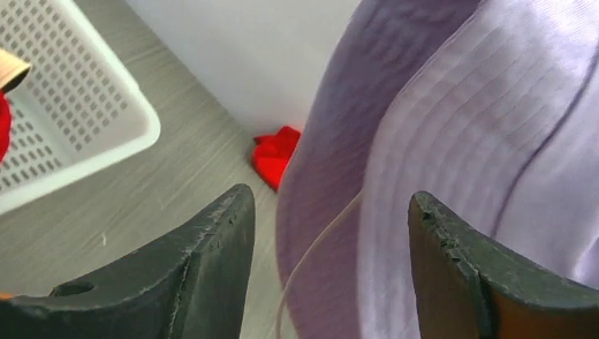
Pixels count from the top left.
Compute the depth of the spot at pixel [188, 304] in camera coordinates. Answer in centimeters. 8.4 centimeters
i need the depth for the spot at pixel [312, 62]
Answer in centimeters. 75.1 centimeters
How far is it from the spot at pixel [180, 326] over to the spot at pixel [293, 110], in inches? 28.5 inches
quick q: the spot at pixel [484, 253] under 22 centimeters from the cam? Yes
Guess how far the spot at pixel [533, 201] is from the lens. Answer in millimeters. 163 millimeters
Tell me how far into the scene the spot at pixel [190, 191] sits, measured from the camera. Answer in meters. 0.647 meters
